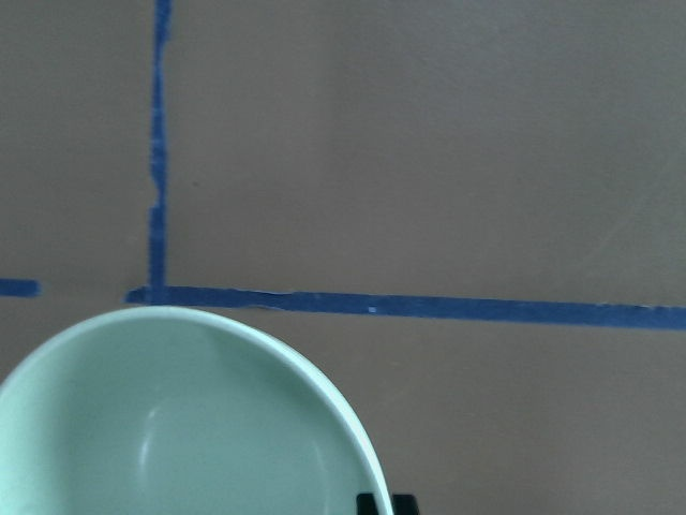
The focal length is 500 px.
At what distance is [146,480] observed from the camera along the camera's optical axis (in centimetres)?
18.9

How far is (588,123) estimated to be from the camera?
217mm

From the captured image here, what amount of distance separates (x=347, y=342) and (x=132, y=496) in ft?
0.354

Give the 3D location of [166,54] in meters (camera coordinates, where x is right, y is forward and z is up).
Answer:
(-0.093, 0.259, 0.105)

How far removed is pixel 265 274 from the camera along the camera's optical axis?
0.808ft

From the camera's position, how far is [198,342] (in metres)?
0.189

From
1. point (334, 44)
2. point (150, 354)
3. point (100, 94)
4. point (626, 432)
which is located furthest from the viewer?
point (100, 94)

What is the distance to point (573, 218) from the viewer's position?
0.217 metres

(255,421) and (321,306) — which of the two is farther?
(321,306)

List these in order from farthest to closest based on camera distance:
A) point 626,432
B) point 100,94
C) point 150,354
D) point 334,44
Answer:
point 100,94 > point 334,44 > point 626,432 > point 150,354

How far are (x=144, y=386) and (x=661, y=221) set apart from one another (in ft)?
0.728

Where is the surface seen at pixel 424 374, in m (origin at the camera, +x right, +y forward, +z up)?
(0.037, 0.229, -0.055)

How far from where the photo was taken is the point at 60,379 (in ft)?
0.598

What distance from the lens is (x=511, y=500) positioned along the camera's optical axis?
0.220 meters

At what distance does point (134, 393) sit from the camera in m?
0.189

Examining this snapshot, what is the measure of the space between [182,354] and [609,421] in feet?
0.592

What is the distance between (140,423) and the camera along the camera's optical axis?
0.191 m

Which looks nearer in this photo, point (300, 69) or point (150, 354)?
point (150, 354)

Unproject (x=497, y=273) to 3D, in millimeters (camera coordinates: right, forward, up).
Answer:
(69, 223, -8)

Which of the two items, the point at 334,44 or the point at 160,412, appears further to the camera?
the point at 334,44

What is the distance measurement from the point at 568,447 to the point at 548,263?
8.1cm

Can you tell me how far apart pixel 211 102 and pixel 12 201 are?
0.130 meters

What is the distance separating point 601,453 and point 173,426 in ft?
0.590
